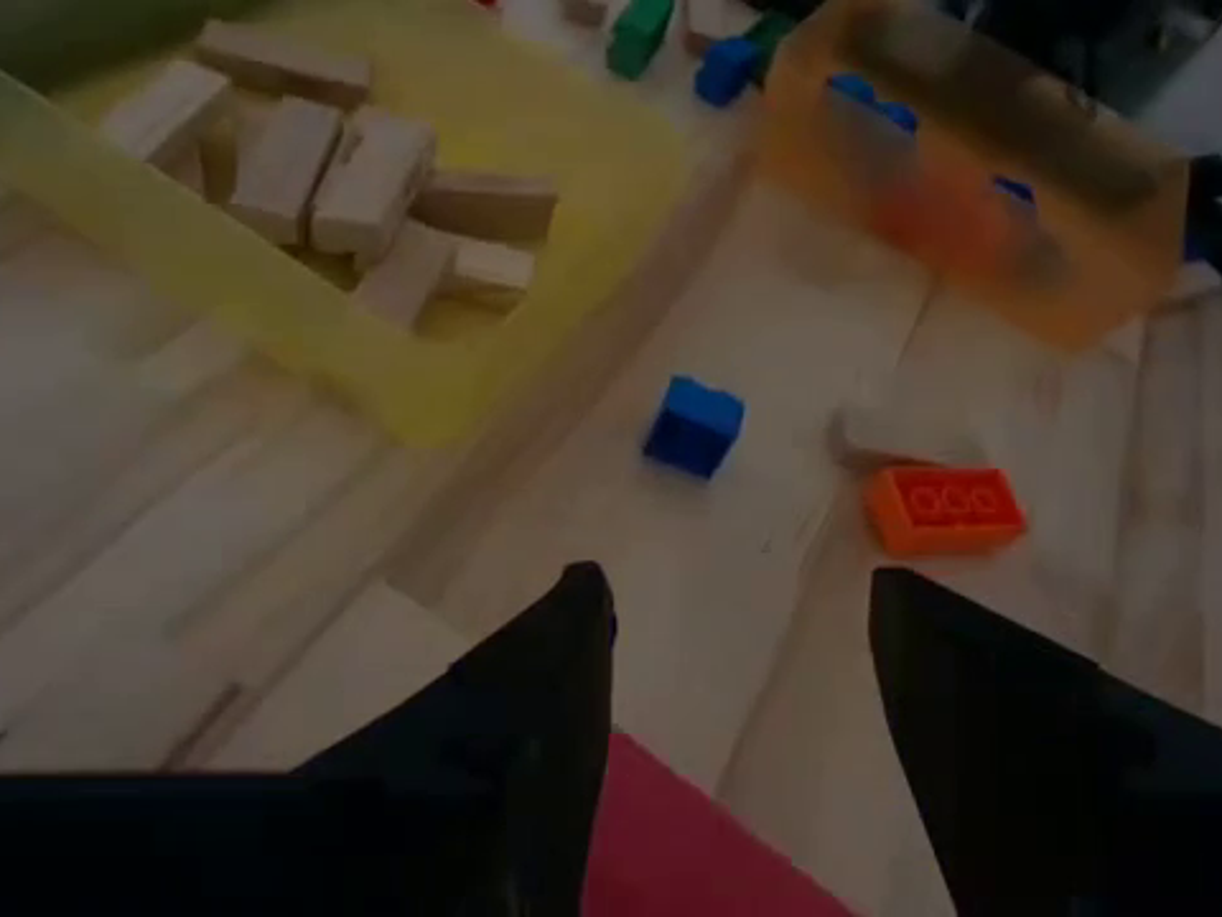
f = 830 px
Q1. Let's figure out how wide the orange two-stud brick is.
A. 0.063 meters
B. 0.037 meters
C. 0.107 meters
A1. B

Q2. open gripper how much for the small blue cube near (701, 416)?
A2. 0.031 meters

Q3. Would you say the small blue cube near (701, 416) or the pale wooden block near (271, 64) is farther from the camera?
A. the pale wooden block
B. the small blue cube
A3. A

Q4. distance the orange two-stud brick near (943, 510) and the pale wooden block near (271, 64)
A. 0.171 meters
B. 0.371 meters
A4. B

